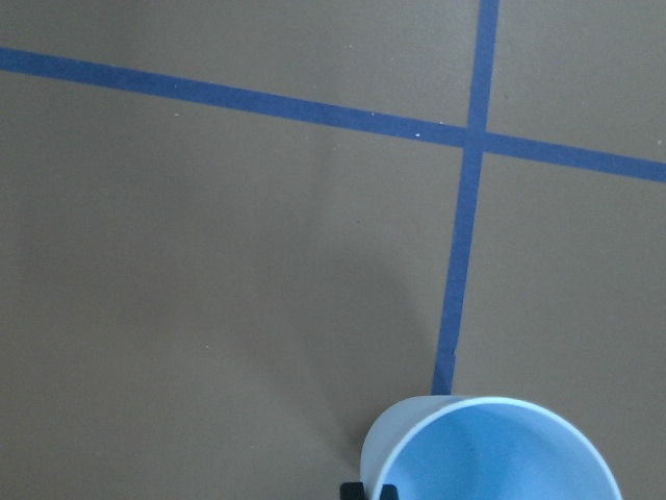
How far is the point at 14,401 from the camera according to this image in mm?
211

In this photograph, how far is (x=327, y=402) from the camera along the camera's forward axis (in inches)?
8.97

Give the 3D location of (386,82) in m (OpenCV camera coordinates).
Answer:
(0.026, -0.081, 0.231)

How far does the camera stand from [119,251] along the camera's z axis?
0.711ft

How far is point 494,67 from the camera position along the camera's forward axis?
238 mm

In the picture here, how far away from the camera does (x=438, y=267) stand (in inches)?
9.22

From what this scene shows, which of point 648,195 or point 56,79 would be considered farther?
point 648,195

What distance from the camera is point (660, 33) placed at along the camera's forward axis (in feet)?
0.81

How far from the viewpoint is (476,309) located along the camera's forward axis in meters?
0.24

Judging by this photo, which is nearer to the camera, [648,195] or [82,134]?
[82,134]

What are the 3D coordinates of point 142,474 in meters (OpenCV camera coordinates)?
(-0.086, 0.100, 0.217)

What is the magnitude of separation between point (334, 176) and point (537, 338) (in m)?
0.13

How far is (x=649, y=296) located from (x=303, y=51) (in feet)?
0.70

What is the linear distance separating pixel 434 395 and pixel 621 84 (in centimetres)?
18.4

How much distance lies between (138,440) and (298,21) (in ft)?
0.68

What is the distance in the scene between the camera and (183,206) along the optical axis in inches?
8.67

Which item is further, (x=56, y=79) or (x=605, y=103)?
(x=605, y=103)

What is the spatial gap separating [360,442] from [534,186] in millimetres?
151

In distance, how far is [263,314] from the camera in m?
0.22

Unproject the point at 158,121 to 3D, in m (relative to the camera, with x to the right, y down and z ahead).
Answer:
(-0.079, -0.059, 0.219)

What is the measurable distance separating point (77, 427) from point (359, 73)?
0.21 metres
